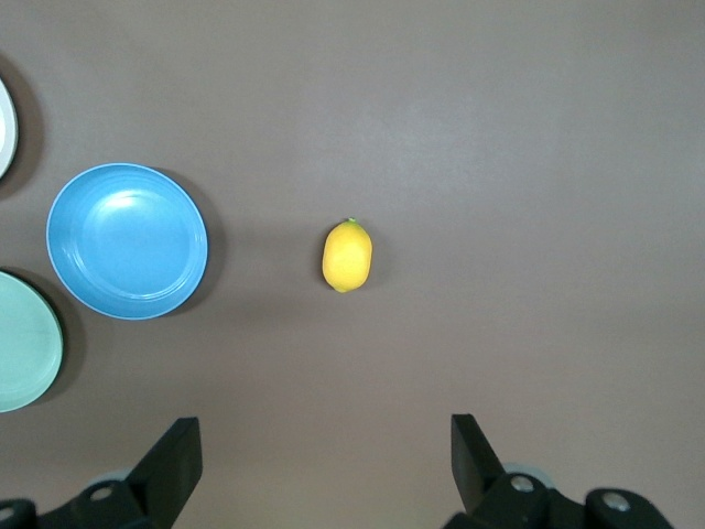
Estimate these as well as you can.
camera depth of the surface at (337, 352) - 0.593 m.
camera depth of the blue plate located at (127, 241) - 0.549 m.
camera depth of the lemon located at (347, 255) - 0.506 m.
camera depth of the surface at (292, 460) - 0.620 m.
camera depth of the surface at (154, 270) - 0.556 m.
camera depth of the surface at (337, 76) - 0.529 m.
